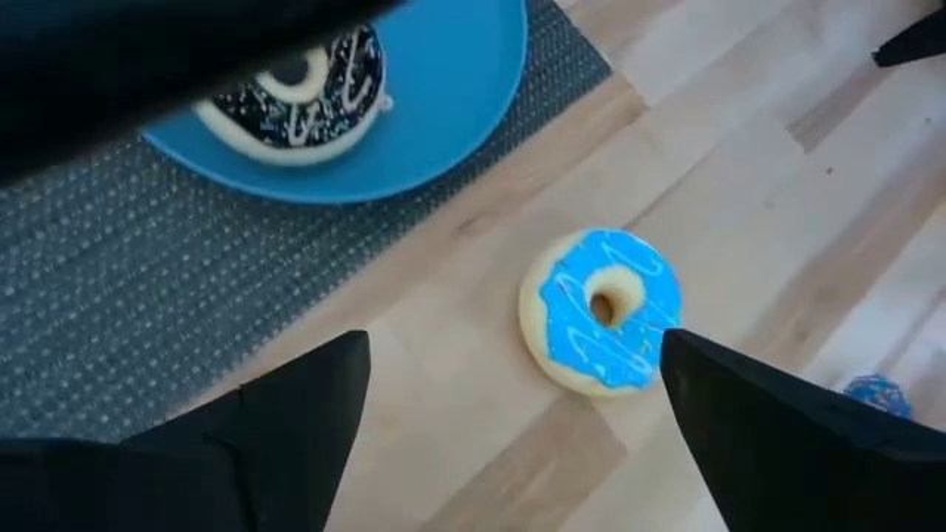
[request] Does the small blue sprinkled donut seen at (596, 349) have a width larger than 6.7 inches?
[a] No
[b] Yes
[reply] a
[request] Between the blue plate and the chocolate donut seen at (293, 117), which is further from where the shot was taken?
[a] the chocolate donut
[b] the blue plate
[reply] b
